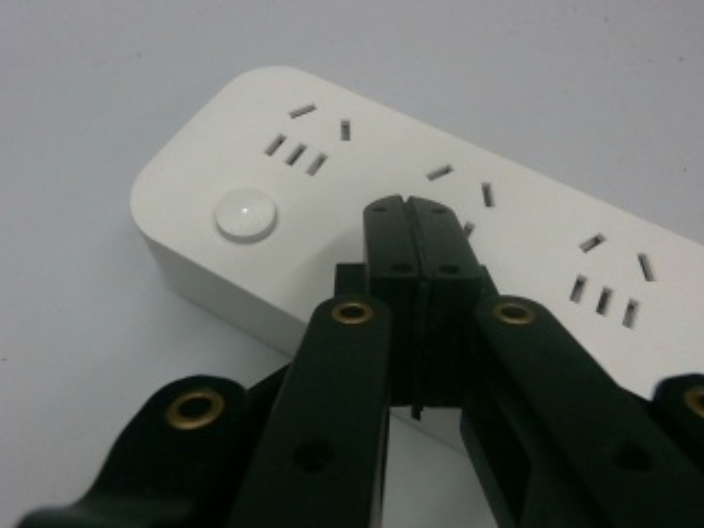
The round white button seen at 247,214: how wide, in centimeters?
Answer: 1.5 cm
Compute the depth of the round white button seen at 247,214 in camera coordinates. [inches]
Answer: 4.6 in
